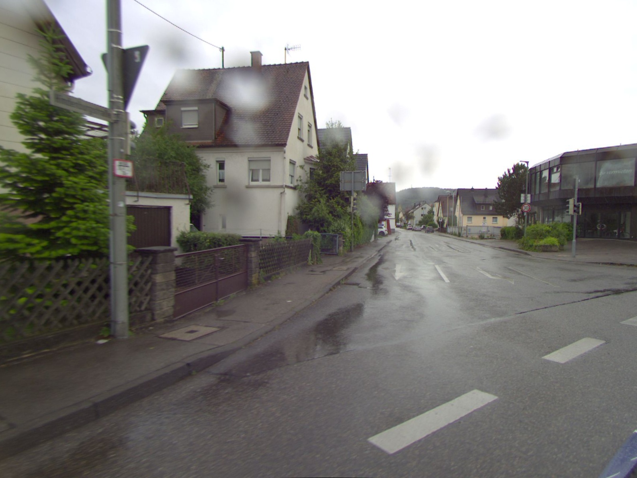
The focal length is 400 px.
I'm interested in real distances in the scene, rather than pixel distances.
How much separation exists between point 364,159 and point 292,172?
3479 cm

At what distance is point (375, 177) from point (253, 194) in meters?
21.8

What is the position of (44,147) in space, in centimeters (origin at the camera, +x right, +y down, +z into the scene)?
(-379, -122, 557)

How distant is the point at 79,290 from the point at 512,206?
45.9m

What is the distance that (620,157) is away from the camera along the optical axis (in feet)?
97.0

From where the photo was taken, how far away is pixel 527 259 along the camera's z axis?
18669mm

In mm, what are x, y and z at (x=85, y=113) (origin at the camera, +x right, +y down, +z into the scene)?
(-2643, -1373, 4550)

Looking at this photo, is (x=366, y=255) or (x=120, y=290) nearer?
(x=120, y=290)

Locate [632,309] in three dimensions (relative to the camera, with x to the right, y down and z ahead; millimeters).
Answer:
(6063, 1311, 7490)

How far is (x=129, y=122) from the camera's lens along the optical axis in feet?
17.8

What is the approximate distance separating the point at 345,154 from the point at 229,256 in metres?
16.1

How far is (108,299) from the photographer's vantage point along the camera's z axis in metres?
5.07

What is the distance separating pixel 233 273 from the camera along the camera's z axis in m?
8.34

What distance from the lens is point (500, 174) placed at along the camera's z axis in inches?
1773

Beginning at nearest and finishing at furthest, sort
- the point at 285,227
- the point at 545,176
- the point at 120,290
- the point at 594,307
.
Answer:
the point at 120,290 < the point at 594,307 < the point at 285,227 < the point at 545,176

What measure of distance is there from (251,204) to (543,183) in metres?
30.9

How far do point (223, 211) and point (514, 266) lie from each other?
571 inches

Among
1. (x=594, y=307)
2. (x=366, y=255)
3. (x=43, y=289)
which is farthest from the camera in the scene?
(x=366, y=255)

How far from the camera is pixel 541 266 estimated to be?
50.3ft

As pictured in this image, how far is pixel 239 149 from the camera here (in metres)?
21.1

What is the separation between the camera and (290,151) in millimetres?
21371

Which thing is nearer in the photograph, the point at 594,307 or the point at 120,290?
the point at 120,290

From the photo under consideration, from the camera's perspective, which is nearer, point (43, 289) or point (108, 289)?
point (43, 289)
